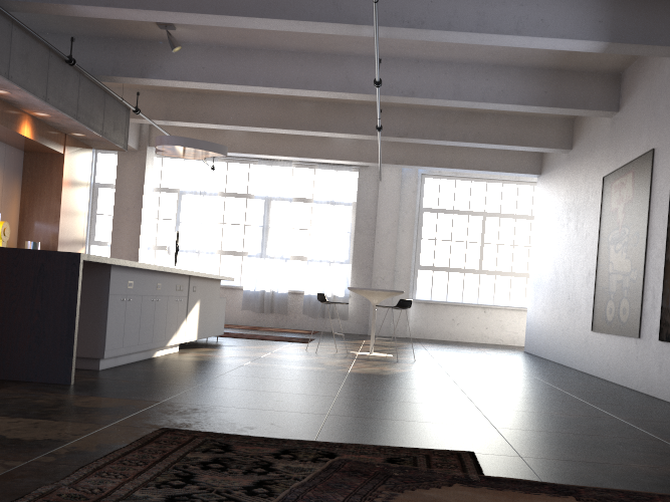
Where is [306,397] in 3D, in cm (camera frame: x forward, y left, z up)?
(675, 21, -112)

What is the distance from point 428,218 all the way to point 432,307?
2.06 meters

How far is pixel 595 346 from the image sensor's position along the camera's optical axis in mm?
11732

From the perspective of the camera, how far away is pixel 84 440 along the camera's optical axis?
4266 millimetres

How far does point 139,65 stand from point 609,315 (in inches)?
272

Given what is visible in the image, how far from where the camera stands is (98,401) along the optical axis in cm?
570

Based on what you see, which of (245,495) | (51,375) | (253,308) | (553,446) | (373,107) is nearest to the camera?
(245,495)

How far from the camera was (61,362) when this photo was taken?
6500 millimetres

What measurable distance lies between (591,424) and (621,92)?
21.3 ft

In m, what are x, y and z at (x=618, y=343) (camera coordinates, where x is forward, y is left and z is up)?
(10.59, -3.43, -1.12)

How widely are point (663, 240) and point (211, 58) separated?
623 centimetres

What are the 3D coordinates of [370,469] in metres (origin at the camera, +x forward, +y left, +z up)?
(3.88, -0.16, -0.97)

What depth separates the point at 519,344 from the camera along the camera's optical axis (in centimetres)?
2003

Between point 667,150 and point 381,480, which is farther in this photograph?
point 667,150

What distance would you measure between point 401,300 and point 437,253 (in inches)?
343

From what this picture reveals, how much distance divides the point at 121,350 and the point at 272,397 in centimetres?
210

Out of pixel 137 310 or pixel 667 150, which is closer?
pixel 137 310

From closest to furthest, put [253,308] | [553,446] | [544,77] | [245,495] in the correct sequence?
[245,495]
[553,446]
[544,77]
[253,308]

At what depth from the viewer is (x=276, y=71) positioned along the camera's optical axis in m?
11.9

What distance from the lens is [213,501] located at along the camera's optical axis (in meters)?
3.12

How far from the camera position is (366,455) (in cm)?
427

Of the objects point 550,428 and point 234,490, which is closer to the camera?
point 234,490

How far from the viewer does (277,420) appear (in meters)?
5.40
